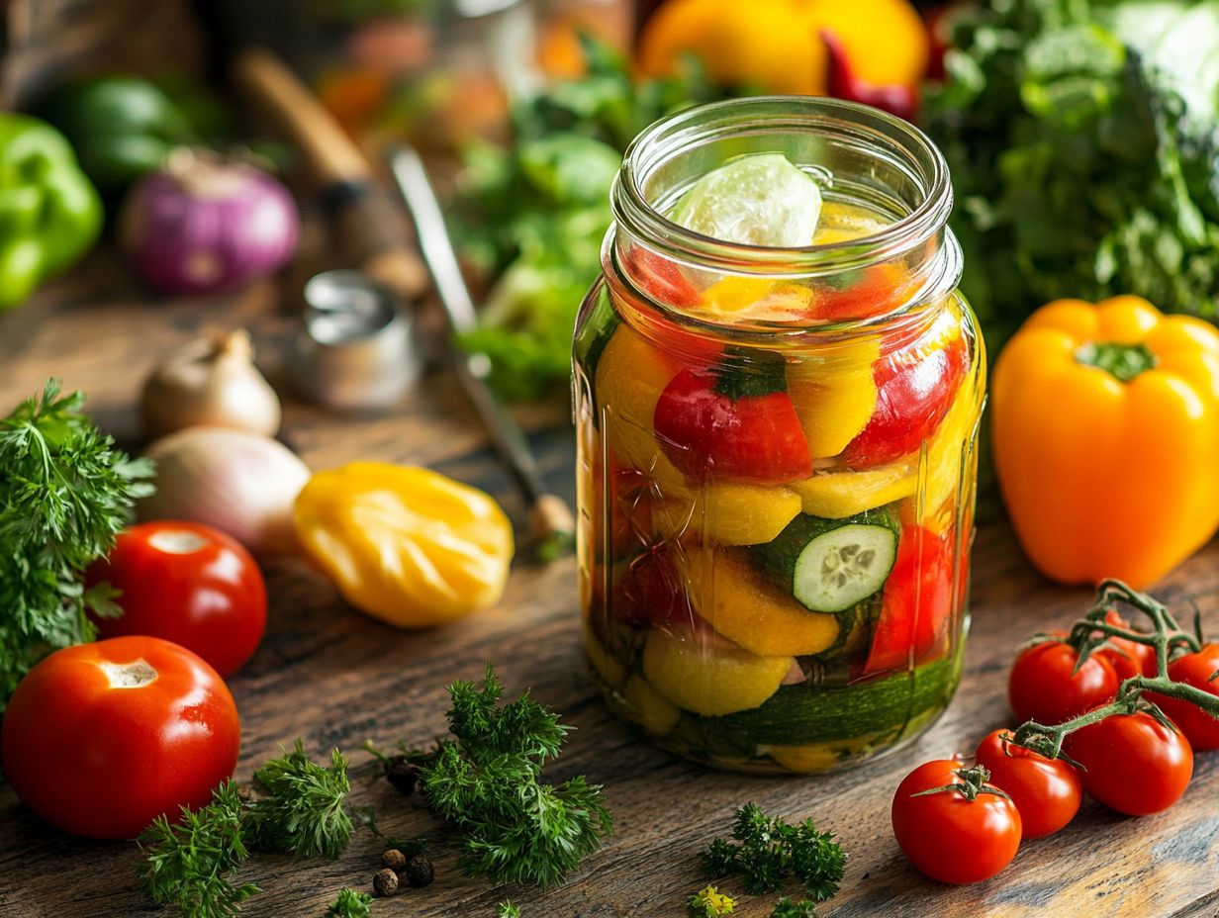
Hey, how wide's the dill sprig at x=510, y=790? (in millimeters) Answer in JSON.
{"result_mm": 37}
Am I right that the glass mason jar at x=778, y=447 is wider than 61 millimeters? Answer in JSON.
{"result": true}
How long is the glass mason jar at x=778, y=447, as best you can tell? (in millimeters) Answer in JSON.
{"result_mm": 164}
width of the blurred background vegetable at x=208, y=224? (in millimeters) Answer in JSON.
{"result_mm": 60}
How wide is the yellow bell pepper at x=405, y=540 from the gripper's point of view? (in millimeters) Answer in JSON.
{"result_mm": 43}
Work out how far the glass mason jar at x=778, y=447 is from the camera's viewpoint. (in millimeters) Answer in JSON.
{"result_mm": 531}
